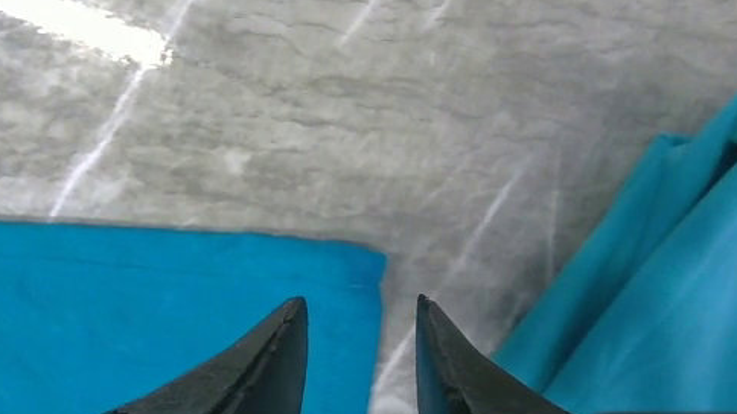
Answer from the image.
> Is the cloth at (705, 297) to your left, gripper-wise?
no
